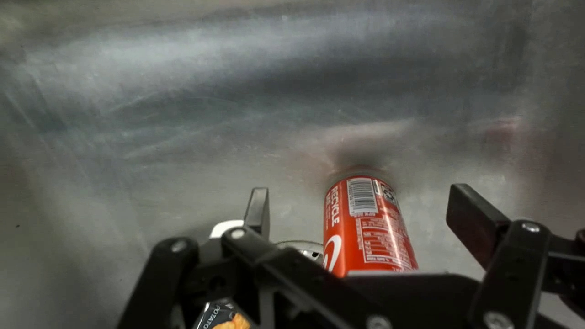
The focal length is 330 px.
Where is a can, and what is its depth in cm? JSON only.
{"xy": [366, 241], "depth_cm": 19.2}
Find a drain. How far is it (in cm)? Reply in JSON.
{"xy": [316, 249], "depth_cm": 30.1}
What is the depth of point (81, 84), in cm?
22.2
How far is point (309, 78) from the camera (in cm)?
21.7
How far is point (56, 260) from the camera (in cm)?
24.8
